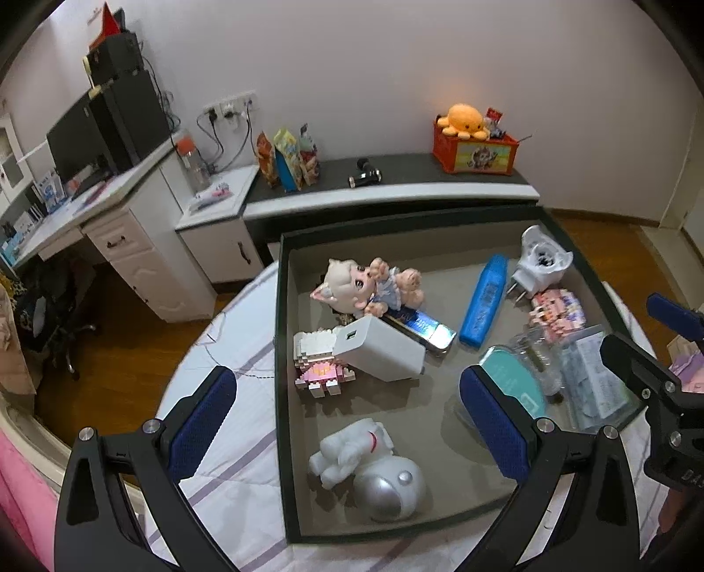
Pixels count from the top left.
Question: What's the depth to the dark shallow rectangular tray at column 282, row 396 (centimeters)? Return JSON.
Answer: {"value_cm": 15.2}

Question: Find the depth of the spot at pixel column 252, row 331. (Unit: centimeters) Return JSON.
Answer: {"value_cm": 24.0}

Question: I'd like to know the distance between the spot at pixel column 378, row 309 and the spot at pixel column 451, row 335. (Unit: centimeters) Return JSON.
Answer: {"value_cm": 6.1}

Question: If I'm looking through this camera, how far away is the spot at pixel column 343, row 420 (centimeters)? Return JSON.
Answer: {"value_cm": 18.1}

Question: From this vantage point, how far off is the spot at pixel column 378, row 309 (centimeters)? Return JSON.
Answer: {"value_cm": 20.2}

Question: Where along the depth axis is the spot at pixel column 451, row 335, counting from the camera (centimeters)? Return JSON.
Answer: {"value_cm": 19.7}

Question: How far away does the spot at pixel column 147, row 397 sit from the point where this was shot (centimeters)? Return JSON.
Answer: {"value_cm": 91.5}

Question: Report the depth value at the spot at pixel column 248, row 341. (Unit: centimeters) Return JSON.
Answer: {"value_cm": 23.3}

